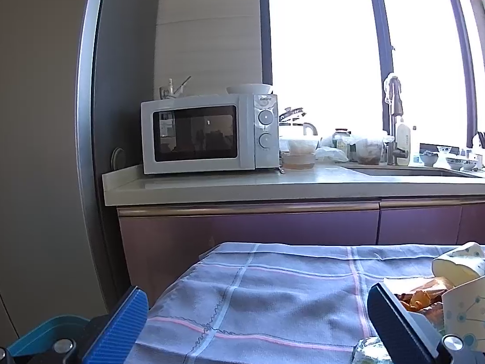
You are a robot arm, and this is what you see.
Find the real distance, not the image one, between the microwave near (200,132) and the grey fridge near (45,73). (Unit: centimetres) Digits only.
Answer:
52.0
I'd like to know the width of the microwave near (200,132). (Unit: centimetres) Digits only.
Answer:
24.2
So how far away from us is the cup near (471,316) in this picture in centimetres? Digits only.
Answer:
16.5
